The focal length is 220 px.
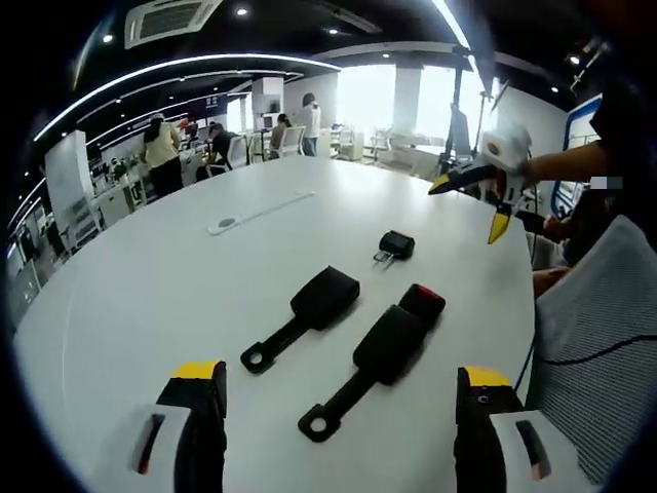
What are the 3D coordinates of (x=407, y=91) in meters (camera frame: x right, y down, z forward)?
(1.353, -3.432, 3.189)

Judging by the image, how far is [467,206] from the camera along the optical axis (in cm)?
57.7

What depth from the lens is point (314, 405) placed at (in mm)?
169

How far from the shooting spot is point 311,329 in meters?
0.238

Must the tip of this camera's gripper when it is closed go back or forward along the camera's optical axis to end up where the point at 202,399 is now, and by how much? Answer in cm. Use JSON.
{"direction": "back", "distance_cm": 5.7}

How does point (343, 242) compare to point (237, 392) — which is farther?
point (343, 242)

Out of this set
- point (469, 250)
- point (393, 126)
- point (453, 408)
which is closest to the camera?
point (453, 408)

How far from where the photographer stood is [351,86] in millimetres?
3761

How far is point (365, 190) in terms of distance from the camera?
613 mm

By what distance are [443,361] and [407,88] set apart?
189.69 inches

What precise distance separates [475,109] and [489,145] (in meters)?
3.966

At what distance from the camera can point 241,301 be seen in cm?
26.5

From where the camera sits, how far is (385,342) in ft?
0.639

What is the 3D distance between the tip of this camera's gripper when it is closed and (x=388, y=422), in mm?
103

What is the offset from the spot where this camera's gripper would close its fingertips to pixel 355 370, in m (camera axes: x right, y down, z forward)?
(0.013, 0.049, 0.085)

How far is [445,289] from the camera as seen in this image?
0.967 feet

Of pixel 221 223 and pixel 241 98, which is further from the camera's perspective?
pixel 241 98

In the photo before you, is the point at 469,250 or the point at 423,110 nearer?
the point at 469,250

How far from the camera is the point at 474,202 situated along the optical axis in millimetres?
620

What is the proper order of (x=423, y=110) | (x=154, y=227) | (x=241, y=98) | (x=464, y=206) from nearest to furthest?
(x=154, y=227) → (x=464, y=206) → (x=423, y=110) → (x=241, y=98)

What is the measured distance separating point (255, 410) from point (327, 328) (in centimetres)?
12.3

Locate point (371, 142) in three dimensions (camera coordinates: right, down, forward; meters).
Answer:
(0.684, -2.608, 4.121)

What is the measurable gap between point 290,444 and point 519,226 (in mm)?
775

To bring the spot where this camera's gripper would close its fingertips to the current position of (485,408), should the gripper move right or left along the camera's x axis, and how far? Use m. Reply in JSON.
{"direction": "right", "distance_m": 0.053}

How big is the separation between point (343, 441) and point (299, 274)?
227 mm

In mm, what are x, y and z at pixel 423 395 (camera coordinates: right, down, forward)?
(83, 130, 175)

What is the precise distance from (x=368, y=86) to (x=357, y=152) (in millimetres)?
1651
